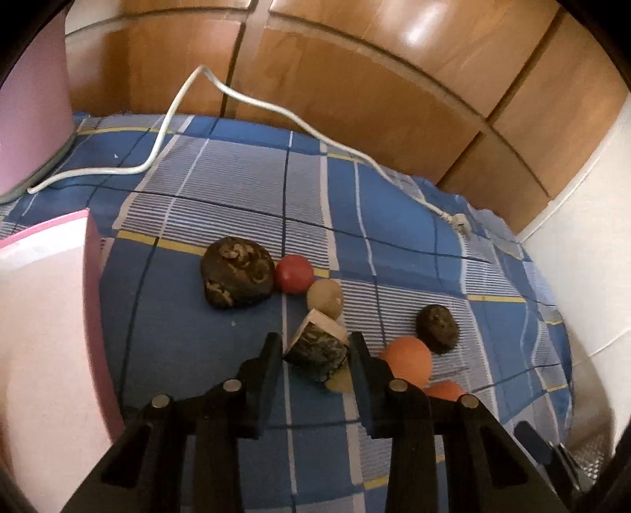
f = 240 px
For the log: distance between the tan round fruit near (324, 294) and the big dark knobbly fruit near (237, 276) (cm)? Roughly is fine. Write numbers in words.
five centimetres
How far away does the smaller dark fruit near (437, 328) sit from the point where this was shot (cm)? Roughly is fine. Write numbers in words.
seventeen centimetres
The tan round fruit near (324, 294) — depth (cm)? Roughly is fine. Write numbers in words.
fifteen centimetres
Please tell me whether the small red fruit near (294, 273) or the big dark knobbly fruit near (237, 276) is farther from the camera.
the small red fruit
